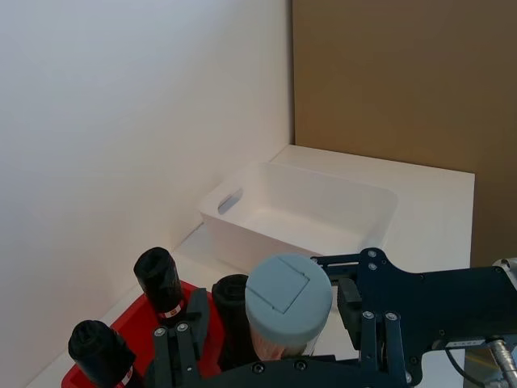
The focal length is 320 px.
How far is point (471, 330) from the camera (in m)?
0.18
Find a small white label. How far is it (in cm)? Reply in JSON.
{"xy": [472, 343], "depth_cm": 18.7}
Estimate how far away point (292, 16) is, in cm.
85.2
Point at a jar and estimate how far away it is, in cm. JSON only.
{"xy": [287, 297], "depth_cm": 17.2}
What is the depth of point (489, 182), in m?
0.77
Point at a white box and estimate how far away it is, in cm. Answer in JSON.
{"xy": [270, 209], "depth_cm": 68.8}
